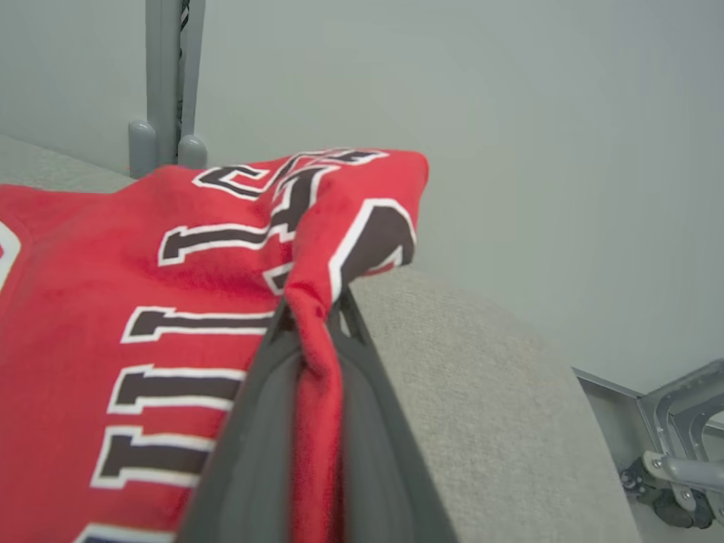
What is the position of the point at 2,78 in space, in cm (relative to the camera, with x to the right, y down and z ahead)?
(-46.7, -25.2, 41.0)

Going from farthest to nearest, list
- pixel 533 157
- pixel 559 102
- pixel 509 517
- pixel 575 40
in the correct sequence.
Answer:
pixel 533 157, pixel 559 102, pixel 575 40, pixel 509 517

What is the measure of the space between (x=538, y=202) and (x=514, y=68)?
19.5cm

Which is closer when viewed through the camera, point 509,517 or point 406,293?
point 509,517

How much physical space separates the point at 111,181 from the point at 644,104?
0.556 m

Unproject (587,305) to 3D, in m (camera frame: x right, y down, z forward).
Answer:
(0.382, 0.058, 0.663)

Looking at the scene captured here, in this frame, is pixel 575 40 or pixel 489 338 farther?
pixel 575 40

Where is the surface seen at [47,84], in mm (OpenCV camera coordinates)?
(-403, -242, 417)

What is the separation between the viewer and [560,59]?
41.2cm

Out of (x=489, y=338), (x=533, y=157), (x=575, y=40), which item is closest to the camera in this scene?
(x=489, y=338)

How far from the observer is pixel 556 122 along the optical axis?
462 millimetres

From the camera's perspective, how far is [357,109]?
0.455 metres

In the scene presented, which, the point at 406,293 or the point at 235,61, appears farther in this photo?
the point at 235,61

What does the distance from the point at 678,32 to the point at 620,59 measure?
55mm

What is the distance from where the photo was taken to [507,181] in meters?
0.522

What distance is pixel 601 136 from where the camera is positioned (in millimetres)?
471

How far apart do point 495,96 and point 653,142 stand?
207 mm

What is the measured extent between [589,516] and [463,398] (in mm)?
96

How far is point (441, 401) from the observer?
22.8 centimetres

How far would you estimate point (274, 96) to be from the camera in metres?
0.443

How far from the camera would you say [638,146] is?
1.572ft

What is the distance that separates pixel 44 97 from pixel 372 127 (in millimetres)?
435

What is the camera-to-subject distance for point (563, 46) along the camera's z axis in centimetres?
40.2
